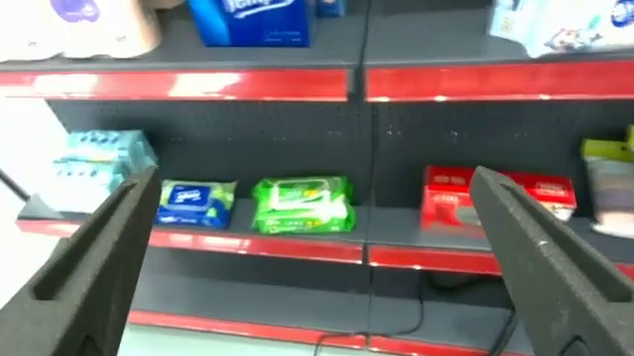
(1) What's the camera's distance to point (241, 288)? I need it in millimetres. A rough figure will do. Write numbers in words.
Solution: one thousand one hundred forty-one millimetres
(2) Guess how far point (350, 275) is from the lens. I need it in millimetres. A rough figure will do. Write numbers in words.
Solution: one thousand one hundred thirty-one millimetres
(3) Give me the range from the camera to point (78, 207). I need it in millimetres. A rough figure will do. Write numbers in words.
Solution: nine hundred seventeen millimetres
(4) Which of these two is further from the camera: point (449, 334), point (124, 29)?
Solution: point (449, 334)
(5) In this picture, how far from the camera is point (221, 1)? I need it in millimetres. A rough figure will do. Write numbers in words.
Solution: five hundred fourteen millimetres
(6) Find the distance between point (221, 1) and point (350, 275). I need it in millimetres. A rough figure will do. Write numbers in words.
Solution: eight hundred twenty-five millimetres
